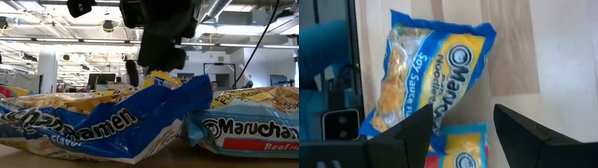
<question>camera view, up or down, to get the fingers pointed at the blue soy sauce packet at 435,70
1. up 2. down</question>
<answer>1.</answer>
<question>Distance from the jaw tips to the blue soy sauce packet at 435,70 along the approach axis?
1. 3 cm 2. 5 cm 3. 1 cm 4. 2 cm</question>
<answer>1.</answer>
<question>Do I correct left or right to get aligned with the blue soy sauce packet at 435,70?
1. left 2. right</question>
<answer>1.</answer>
